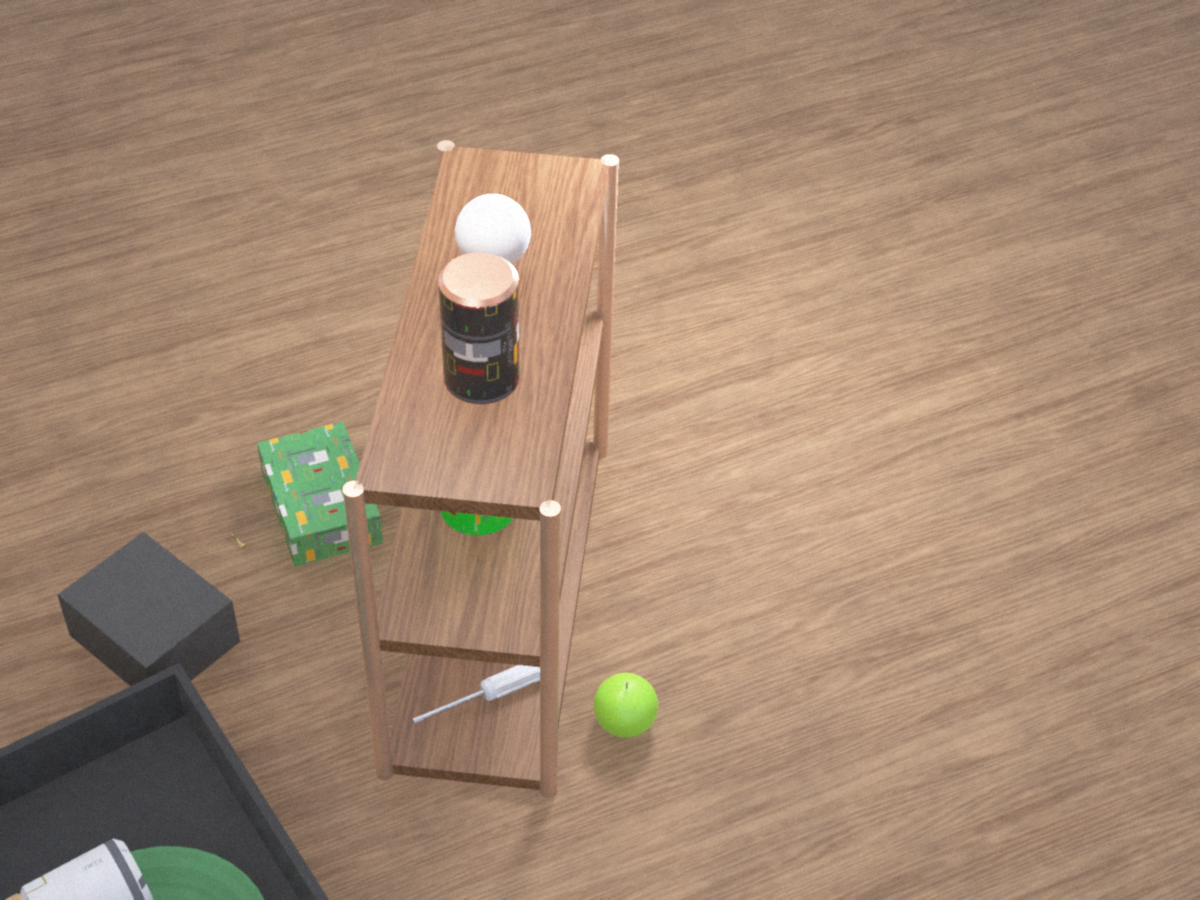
### Is the can near <479, 327> at less than 0.8 metres from the camera? Yes or no?
no

### Please report the distance between the lens and the ball near <493, 228>. (in metres)
Maybe 1.67 metres.

### Next, the distance between the can near <479, 327> and the screwdriver near <494, 687>. (in metres)
About 0.48 metres, straight-line.

### Depth of the screwdriver near <494, 687> from the viewer? (in metres)
1.87 metres or so.

### Would you say the box near <314, 491> lies more than 3 metres from where the camera is? Yes or no?
no

### I'd like the distance from the camera to the spot at <146, 800>. (in metres)
Roughly 1.82 metres from the viewpoint.

